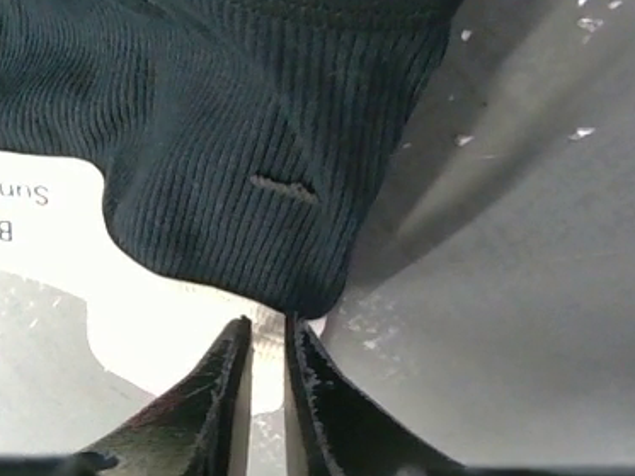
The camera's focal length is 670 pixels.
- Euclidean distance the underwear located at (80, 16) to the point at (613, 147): 11.5 cm
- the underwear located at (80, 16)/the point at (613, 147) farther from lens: the underwear located at (80, 16)
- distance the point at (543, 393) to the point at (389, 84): 7.6 cm
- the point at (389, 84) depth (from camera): 11.3 cm
